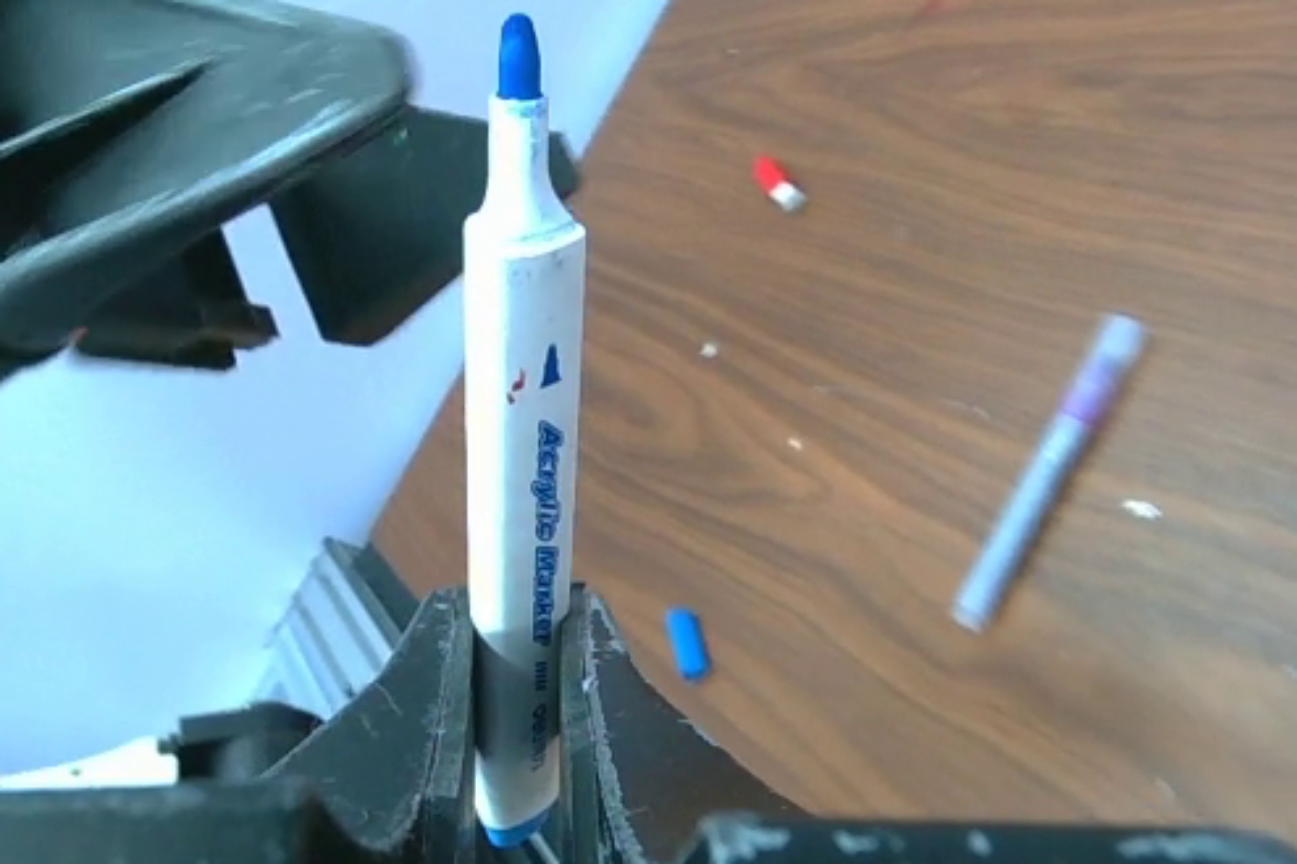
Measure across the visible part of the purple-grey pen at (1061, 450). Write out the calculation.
Real size ≈ 12.0 cm
Opposite edges: (966, 628), (1132, 318)
Size in pixels = √((1132 − 966)² + (628 − 318)²) = 352 px
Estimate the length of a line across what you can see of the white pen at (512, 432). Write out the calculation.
Real size ≈ 1.2 cm
Opposite edges: (466, 432), (576, 432)
Size in pixels = 576 − 466 = 110 px
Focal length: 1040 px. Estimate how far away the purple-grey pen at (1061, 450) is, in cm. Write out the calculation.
Depth = focal length × real size / size in pixels = 1040 × 12.0 / 352 = 35.5 cm
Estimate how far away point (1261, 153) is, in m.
0.343
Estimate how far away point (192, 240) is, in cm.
17.4
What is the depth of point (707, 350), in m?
0.527
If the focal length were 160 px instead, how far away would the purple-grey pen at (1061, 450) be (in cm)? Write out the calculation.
Depth = focal length × real size / size in pixels = 160 × 12.0 / 352 = 5.5 cm
